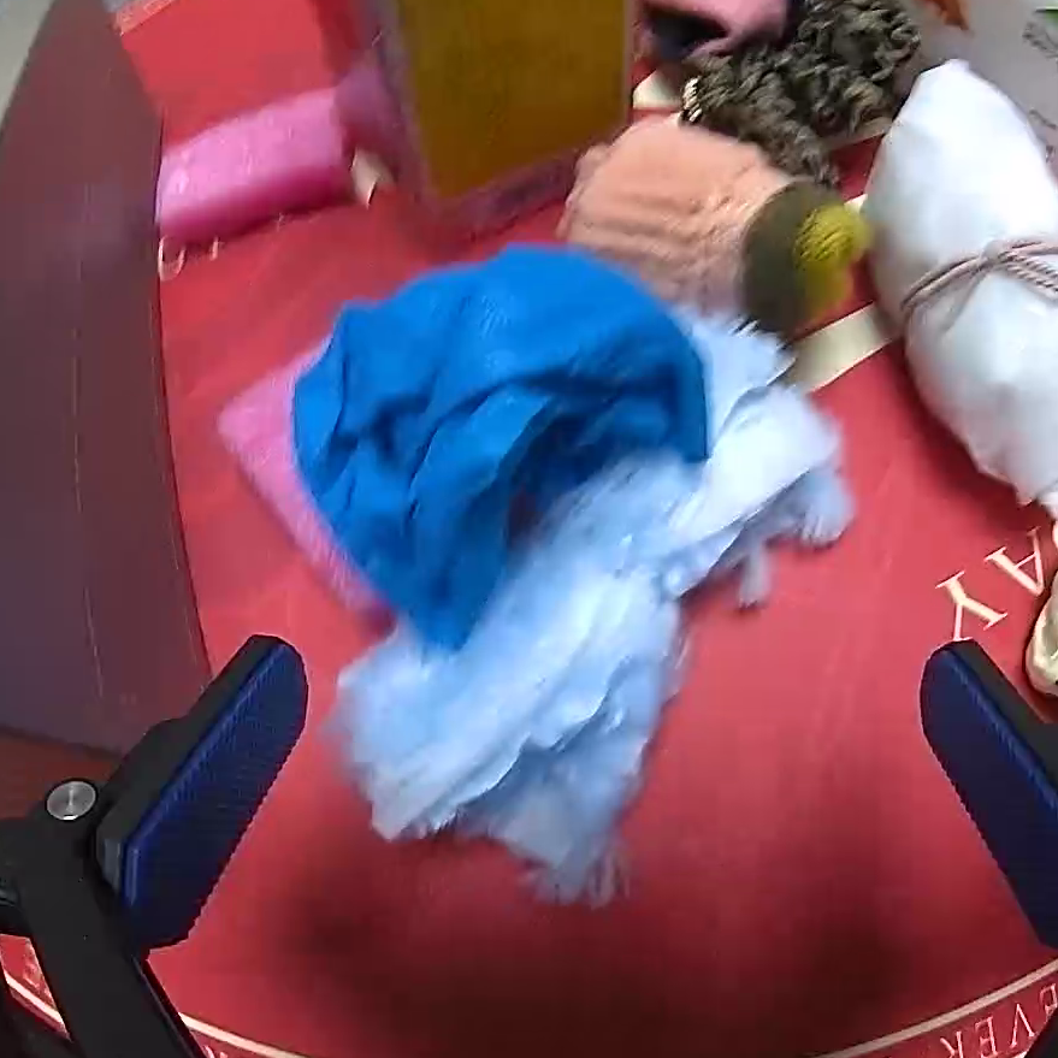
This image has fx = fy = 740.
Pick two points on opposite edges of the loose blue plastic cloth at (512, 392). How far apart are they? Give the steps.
Physical size ≈ 6.7 cm
Edge pixels: (325, 531), (650, 290)
Size in pixels = √((650 - 325)² + (531 - 290)²) = 405 px
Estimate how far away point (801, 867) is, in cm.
14.1
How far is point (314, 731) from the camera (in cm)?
15.4
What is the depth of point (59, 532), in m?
0.113
